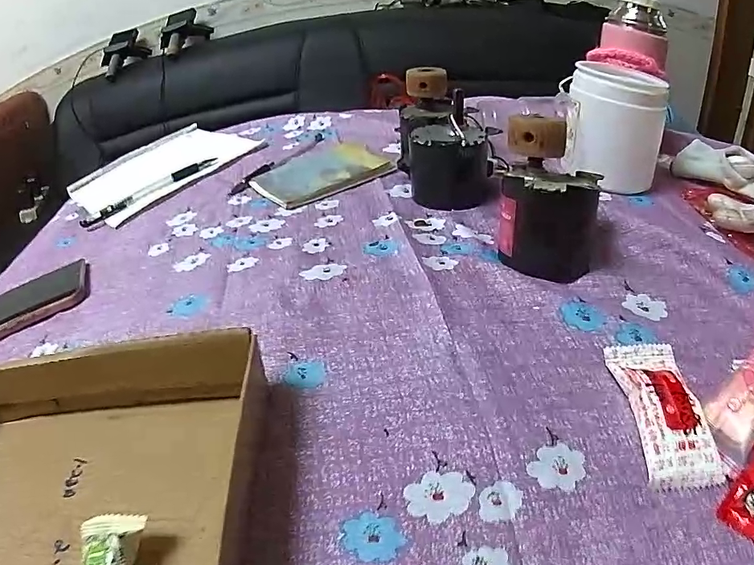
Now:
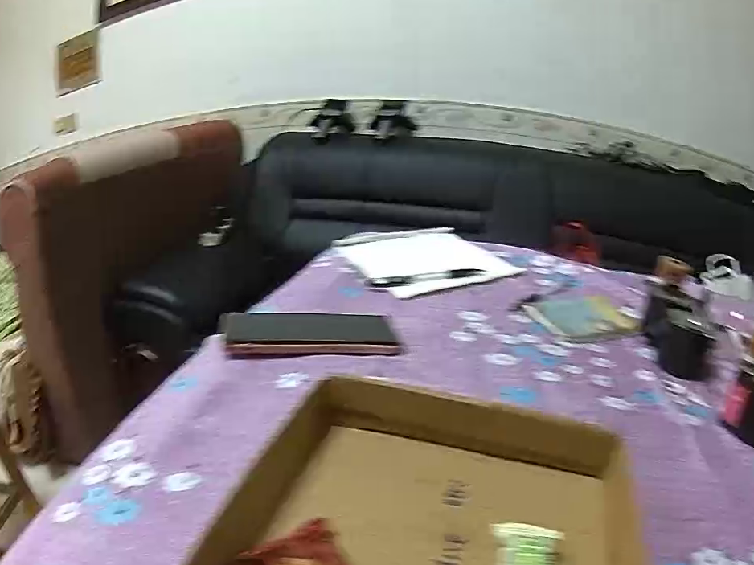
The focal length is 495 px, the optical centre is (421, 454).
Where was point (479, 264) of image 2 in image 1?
[212, 152]
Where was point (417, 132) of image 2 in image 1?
[212, 35]
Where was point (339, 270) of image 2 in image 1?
[65, 219]
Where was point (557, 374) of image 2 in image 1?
[256, 256]
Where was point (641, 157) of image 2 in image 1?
out of view
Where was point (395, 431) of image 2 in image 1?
[35, 412]
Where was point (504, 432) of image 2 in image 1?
[119, 378]
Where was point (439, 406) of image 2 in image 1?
[49, 372]
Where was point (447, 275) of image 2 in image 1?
[169, 180]
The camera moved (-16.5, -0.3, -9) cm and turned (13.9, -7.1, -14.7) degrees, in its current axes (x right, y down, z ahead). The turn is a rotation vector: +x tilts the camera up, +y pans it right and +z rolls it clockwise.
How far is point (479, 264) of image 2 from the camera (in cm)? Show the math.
Match in image 1: (212, 152)
Lens distortion: too large to triangulate
Estimated depth: about 60.8 cm
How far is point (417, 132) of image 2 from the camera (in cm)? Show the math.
Match in image 1: (212, 35)
Lens distortion: too large to triangulate
Estimated depth: about 142.1 cm
